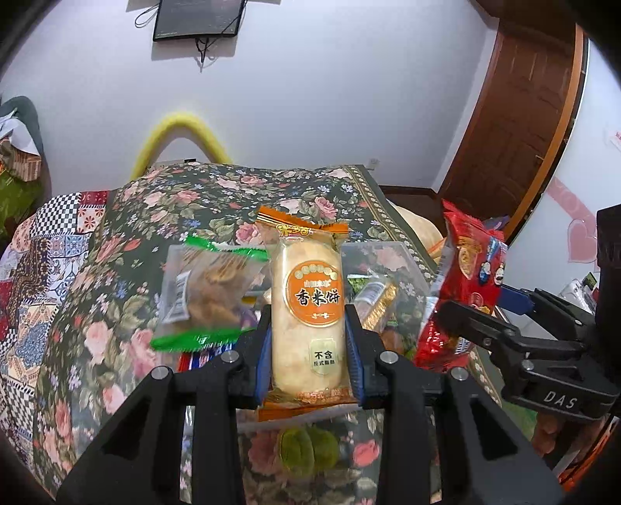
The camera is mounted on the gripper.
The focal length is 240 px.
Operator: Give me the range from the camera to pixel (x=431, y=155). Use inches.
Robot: It's 69.7 in away.
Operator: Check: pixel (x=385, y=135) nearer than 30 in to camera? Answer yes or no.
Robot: no
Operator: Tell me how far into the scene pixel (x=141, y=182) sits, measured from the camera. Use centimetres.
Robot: Approximately 43.7 cm.
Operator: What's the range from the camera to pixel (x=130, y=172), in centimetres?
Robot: Roughly 97.2 cm from the viewpoint.
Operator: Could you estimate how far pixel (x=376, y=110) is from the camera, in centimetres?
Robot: Pixel (x=376, y=110) sits about 130.9 cm away.
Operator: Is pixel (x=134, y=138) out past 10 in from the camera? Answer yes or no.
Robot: yes
